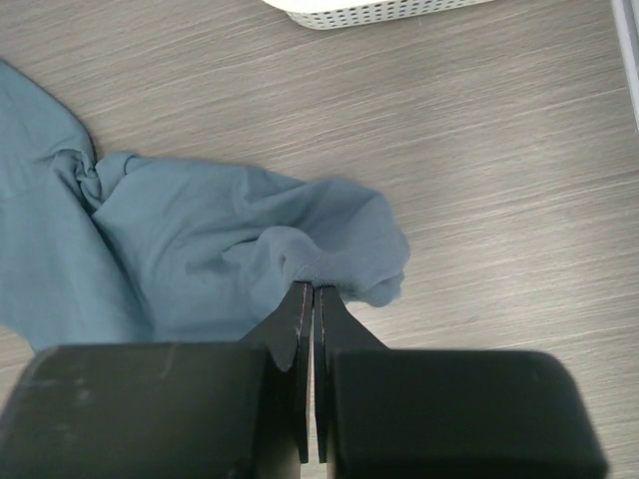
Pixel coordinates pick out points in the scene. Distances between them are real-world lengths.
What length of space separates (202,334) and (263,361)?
16.31 inches

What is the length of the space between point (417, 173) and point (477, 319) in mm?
162

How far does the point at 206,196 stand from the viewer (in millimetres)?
428

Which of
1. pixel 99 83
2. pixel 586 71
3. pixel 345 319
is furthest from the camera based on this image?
pixel 99 83

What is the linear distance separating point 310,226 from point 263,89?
157 mm

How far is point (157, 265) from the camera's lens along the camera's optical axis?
43.6cm

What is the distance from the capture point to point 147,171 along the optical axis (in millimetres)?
434

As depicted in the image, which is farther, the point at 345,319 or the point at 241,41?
the point at 241,41

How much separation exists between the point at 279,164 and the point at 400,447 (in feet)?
1.32

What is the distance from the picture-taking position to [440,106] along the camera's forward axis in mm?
397

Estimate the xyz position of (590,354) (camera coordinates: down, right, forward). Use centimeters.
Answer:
(11.6, 26.9, 38.6)

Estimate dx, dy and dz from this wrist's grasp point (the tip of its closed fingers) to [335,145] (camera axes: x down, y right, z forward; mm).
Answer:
(-116, 18, 261)

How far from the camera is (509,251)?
39.2cm

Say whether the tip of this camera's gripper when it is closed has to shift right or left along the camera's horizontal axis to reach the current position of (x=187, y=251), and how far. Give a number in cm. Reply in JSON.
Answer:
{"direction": "left", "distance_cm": 14.5}

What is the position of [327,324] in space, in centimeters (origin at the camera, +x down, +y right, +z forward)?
(2.1, 0.2, 9.5)

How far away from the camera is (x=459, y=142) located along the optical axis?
0.40 meters

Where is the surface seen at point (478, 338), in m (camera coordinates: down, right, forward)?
(0.102, 0.161, 0.398)

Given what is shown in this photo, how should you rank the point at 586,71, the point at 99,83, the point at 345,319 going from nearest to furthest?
the point at 345,319 < the point at 586,71 < the point at 99,83

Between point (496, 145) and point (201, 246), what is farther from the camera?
point (201, 246)

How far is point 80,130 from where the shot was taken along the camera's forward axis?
1.448ft

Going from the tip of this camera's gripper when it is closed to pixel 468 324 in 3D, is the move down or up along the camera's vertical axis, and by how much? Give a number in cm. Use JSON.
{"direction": "down", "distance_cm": 7.0}

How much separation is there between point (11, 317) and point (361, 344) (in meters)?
0.53

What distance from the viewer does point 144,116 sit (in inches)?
17.11

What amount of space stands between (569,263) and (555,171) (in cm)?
9.3

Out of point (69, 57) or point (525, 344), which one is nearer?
point (525, 344)

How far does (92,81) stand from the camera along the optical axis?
44.1 centimetres

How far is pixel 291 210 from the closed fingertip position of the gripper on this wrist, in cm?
26.0
